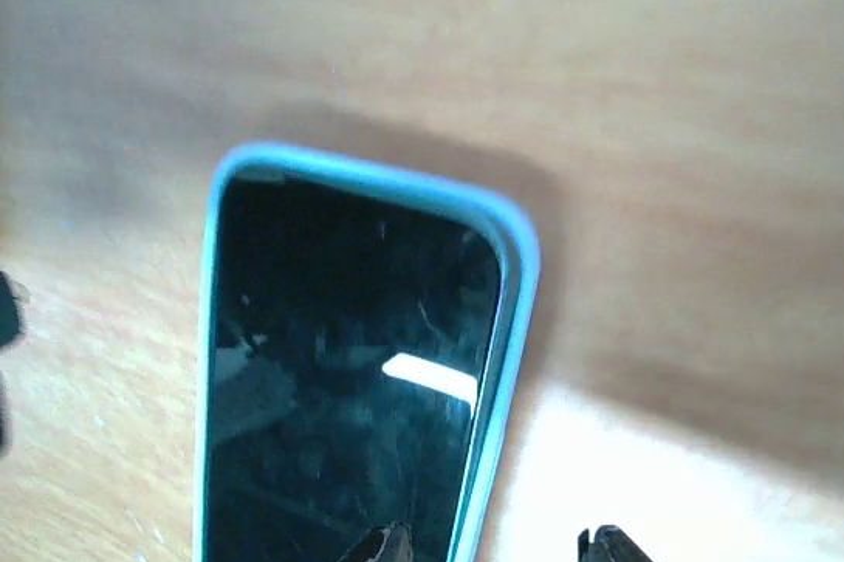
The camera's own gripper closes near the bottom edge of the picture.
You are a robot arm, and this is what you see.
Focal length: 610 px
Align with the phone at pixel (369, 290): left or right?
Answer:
That's left.
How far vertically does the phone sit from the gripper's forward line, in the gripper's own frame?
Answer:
Jog 0.027 metres up.
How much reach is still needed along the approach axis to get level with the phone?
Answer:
Approx. 0.046 metres.
